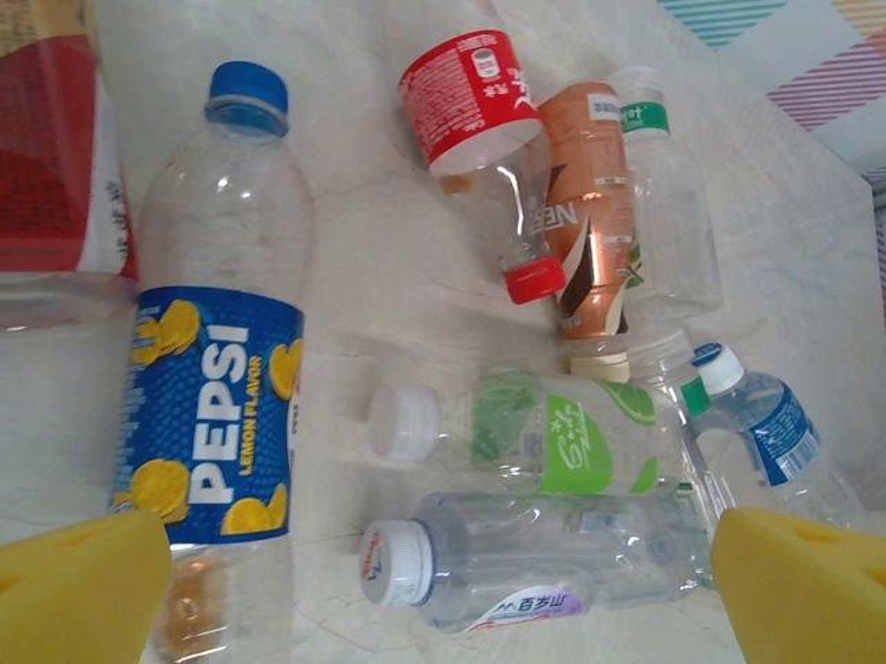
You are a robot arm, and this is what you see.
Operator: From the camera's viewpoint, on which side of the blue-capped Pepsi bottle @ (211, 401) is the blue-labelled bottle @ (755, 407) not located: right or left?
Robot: Left
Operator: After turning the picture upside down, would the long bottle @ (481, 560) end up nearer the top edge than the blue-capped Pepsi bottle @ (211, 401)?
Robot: Yes
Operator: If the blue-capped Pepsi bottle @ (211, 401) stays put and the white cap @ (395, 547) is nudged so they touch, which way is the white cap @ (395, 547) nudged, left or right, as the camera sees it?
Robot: Left
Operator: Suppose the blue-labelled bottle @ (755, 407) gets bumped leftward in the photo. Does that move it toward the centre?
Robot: Yes
